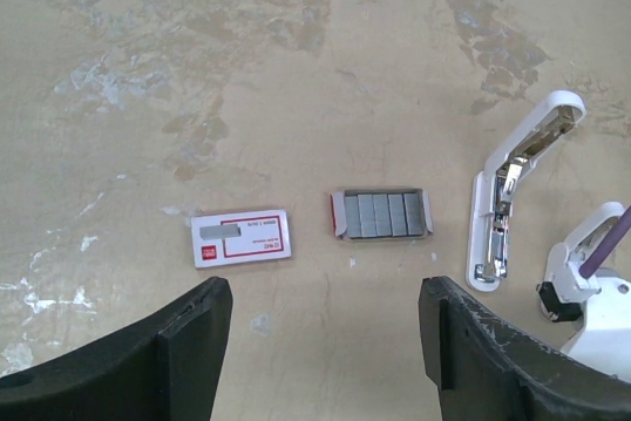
- How far does the camera sit from the red-and-white box near column 245, row 236?
- 36.5 centimeters
- How far is the small grey block near column 352, row 212 from my fingertips?
- 25.5 centimeters
- how far left or right do the fingers have to go to be in line with the red-and-white box near column 245, row 236
- left 7.4 centimeters
